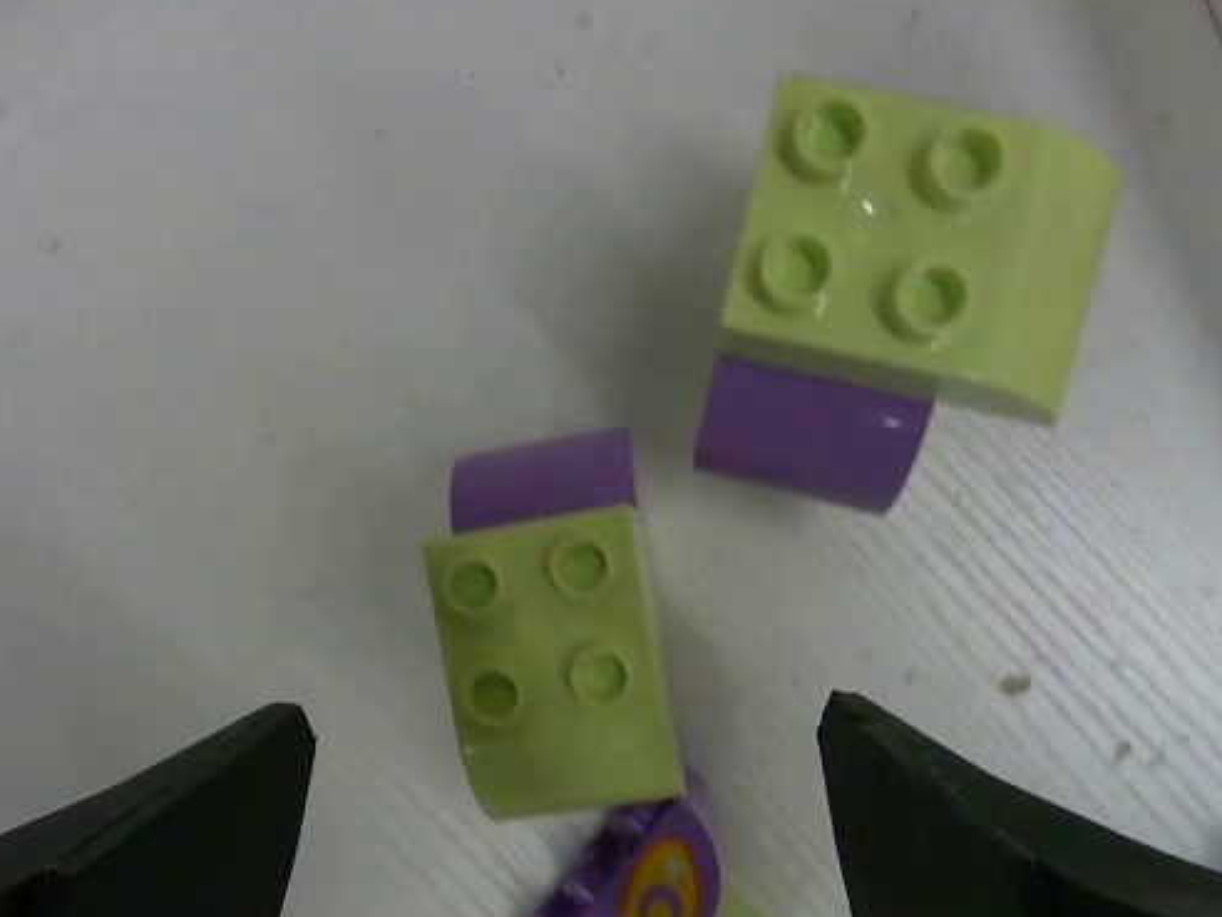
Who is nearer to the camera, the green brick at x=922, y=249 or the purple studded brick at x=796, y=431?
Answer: The green brick.
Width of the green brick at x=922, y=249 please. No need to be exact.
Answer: 5cm.
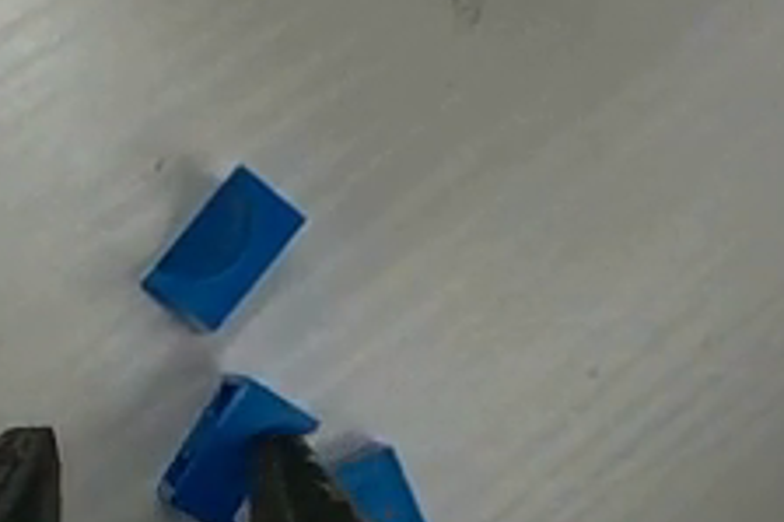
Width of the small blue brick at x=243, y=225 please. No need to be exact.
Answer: 1cm.
